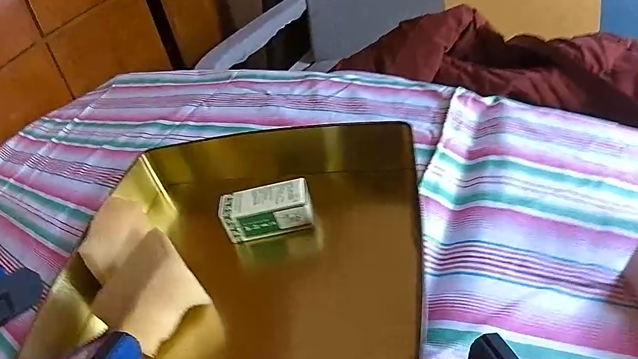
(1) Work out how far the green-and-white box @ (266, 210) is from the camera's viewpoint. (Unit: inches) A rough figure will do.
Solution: 12 inches
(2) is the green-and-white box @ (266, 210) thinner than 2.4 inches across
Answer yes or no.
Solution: yes
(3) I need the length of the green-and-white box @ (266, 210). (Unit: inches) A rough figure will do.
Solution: 3 inches
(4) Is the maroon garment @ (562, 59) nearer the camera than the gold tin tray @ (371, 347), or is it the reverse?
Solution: the gold tin tray
